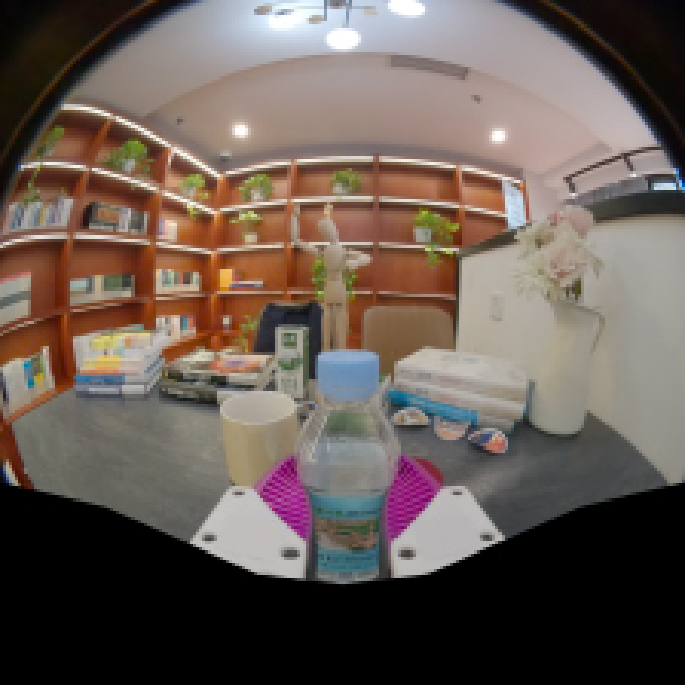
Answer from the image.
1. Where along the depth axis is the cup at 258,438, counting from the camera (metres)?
Depth: 0.23 m.
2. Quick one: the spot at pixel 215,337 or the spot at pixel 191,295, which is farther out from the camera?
The spot at pixel 215,337 is more distant.
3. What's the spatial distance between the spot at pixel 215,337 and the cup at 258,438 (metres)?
I'd say 2.66 m.
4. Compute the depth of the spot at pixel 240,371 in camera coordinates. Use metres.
That's 0.50 m.
